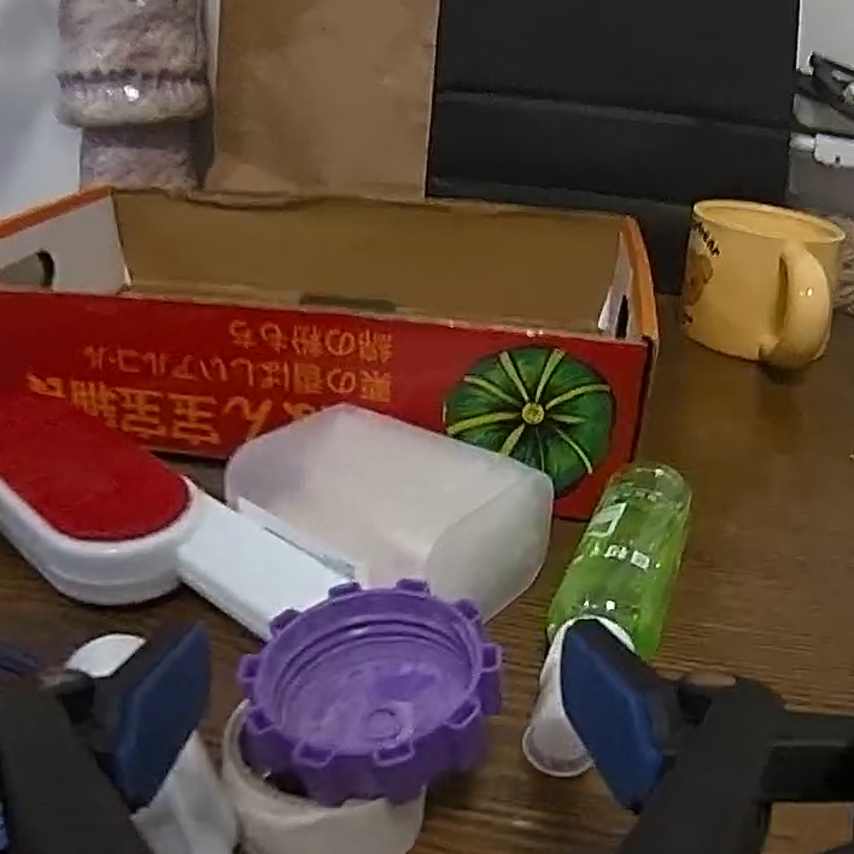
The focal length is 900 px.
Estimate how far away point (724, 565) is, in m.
0.297
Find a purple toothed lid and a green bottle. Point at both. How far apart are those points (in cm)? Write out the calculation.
Purple toothed lid: at (375, 689), depth ≈ 17.9 cm
Green bottle: at (624, 568), depth ≈ 24.2 cm
Offset in the image plane ≈ 6.9 cm
Depth offset = 24.2 - 17.9 = 6.3 cm
Total distance = √(offset in the image plane² + depth offset²) = √(6.9² + 6.3²) = 9.3 cm
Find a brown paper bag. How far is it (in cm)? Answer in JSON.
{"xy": [328, 13], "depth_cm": 65.9}
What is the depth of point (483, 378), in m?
0.304
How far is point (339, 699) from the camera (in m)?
0.179
